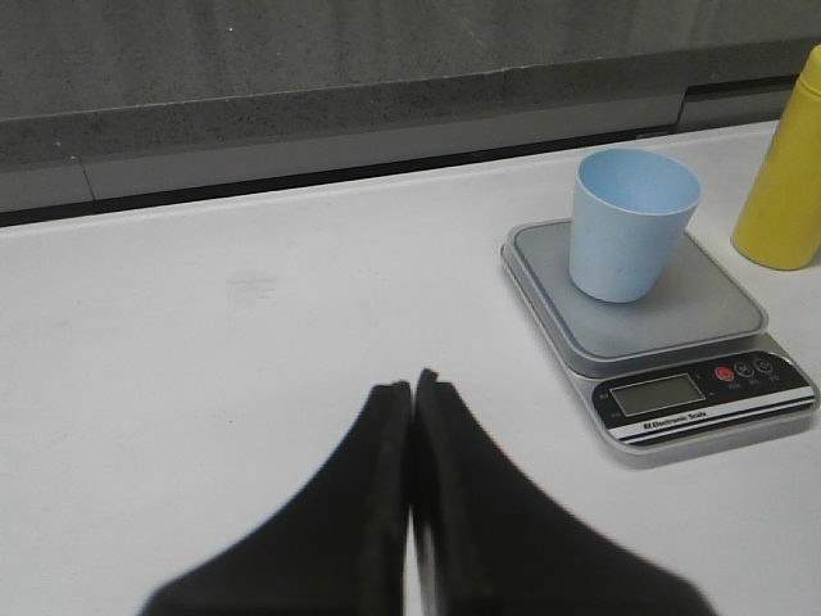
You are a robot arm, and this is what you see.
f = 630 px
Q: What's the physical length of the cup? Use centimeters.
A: 10.1
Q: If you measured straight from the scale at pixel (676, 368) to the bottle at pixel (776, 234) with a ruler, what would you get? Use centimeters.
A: 17.4
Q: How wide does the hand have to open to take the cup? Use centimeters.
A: 6.5
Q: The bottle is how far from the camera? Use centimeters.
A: 49.9
